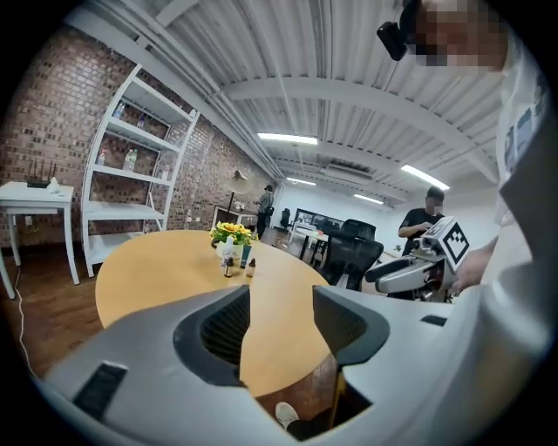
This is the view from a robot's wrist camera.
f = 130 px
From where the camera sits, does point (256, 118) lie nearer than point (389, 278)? no
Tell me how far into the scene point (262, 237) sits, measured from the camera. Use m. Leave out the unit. 4.27
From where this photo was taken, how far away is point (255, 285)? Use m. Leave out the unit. 0.48
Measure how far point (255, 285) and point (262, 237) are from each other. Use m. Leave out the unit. 3.84
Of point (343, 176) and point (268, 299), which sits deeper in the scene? point (343, 176)
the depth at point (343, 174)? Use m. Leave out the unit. 3.70
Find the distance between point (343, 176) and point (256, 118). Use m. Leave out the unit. 3.01
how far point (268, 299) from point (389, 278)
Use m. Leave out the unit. 0.39
